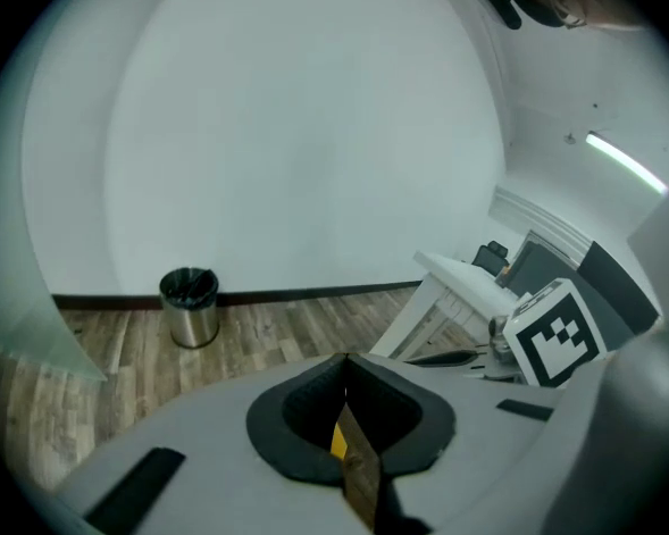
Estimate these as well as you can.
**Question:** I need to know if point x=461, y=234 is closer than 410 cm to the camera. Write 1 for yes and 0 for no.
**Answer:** 1

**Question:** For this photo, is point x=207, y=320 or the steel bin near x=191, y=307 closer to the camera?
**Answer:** The steel bin near x=191, y=307

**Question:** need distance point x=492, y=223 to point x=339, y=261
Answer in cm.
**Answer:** 343.0 cm

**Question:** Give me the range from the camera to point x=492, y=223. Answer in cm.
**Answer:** 255.0 cm

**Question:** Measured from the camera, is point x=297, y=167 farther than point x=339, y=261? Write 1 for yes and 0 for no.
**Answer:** 0

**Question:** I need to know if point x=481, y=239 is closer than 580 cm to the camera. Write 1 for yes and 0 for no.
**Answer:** 1

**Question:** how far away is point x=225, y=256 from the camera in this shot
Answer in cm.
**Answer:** 78.3 cm

